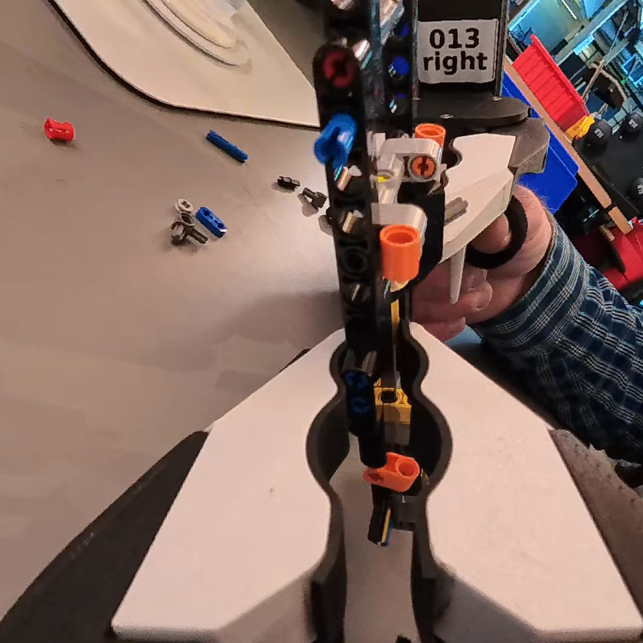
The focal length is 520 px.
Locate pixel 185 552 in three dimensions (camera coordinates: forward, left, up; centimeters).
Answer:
(7.2, 1.8, -3.3)

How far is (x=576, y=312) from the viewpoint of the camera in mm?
377

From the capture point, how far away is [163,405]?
7.32 inches

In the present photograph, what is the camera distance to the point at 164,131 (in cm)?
29.2

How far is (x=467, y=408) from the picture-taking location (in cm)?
9.7

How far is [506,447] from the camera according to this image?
8.6 cm

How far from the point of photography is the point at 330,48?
0.308ft

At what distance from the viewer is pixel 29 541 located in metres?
0.135

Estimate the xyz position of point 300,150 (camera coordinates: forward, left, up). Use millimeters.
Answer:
(393, 11, 116)

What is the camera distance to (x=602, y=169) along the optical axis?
1822 mm

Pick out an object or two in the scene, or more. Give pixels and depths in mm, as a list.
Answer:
- long black Lego beam assembly (351, 30): 96 mm
- blue pin (226, 146): 316 mm
- red pin (58, 129): 231 mm
